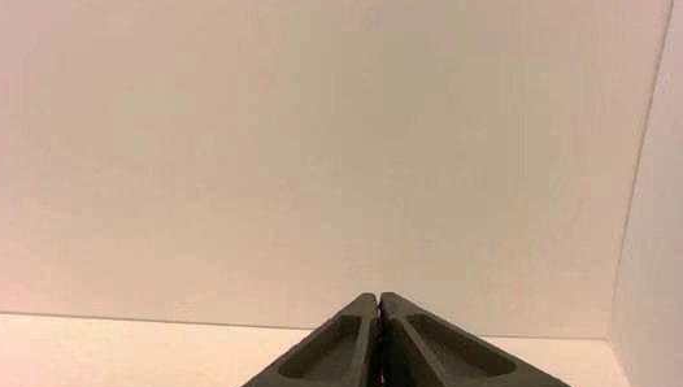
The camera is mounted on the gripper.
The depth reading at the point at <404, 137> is 24.8 in.
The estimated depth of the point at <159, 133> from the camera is 25.9 in.
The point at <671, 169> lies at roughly 21.9 in from the camera.
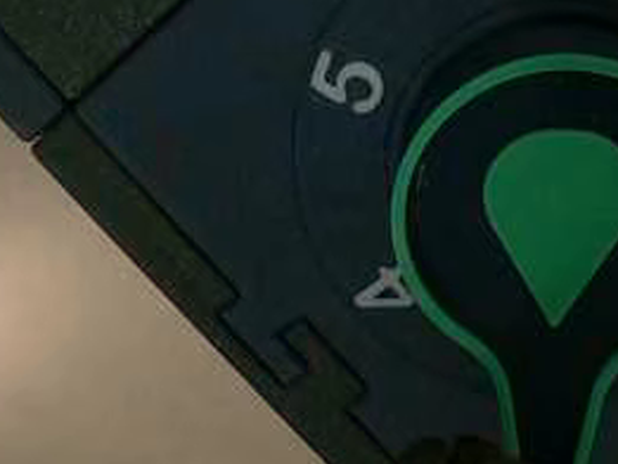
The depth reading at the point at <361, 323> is 6.1 in.
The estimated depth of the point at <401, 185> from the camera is 4.8 in.
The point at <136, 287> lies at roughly 10.4 in from the camera.
